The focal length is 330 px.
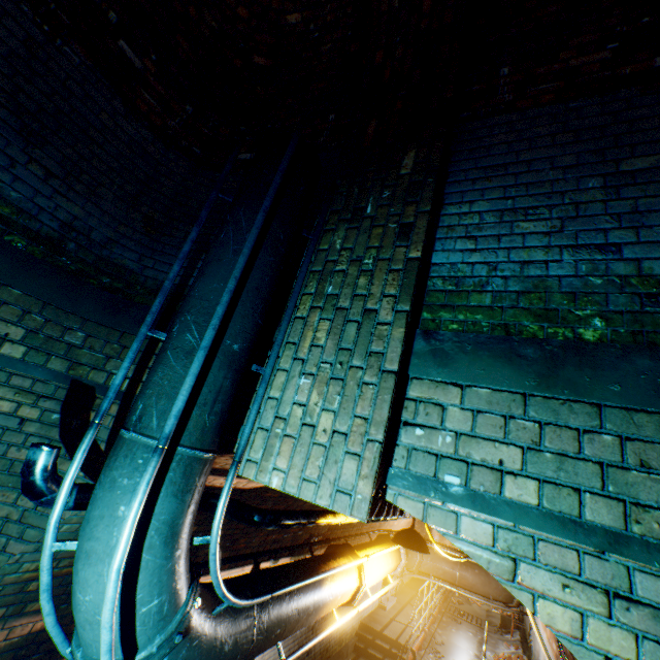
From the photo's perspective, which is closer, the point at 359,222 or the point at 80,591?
the point at 80,591

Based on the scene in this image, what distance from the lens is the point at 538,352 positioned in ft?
5.00

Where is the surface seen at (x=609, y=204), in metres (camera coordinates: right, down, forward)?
(1.44, -0.65, 1.70)

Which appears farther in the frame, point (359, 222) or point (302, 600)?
point (302, 600)

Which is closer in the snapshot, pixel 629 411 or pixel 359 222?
pixel 629 411

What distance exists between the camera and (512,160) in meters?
2.07

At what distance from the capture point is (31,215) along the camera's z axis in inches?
96.7

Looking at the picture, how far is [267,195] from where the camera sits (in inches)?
72.4

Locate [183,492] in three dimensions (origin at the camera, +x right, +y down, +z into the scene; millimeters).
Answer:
(-671, 742, 1508)

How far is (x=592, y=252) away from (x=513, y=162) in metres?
0.80

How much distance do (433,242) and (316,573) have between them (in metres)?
2.71

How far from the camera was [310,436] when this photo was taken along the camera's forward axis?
1696 millimetres

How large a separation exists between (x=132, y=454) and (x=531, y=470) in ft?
5.61

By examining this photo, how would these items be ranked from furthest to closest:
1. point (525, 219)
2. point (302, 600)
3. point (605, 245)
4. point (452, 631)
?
point (452, 631) > point (302, 600) > point (525, 219) > point (605, 245)

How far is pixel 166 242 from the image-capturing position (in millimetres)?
3109

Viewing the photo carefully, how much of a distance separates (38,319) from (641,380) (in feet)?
12.1

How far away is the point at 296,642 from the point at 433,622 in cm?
949

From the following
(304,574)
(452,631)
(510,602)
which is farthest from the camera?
(452,631)

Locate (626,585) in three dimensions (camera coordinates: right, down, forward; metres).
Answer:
(1.01, 0.87, 1.12)

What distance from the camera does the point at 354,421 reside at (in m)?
1.64

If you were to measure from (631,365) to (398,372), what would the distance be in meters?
0.95

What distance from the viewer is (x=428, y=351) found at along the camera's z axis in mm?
1744

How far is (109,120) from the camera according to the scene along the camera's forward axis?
286 cm
